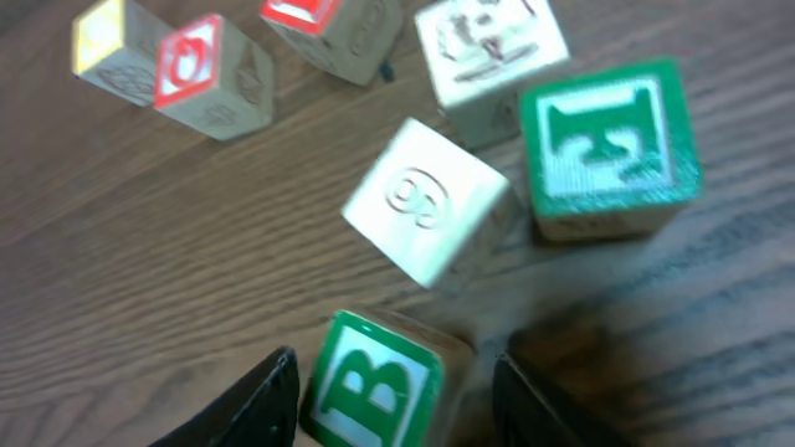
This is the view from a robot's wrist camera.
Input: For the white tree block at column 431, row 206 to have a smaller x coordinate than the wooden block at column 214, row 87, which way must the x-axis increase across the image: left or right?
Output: left
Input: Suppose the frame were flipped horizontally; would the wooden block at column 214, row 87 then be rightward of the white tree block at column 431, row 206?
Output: yes
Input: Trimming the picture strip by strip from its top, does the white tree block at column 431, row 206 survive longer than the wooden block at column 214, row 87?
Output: yes
